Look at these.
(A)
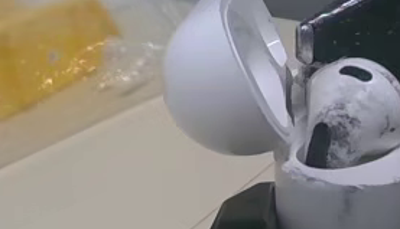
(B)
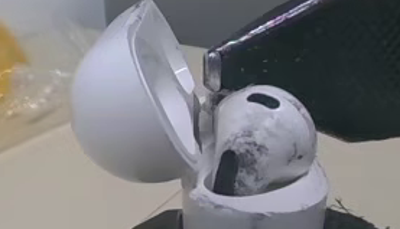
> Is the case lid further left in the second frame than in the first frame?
yes
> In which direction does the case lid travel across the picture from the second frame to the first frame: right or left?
right
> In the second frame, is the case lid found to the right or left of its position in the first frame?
left
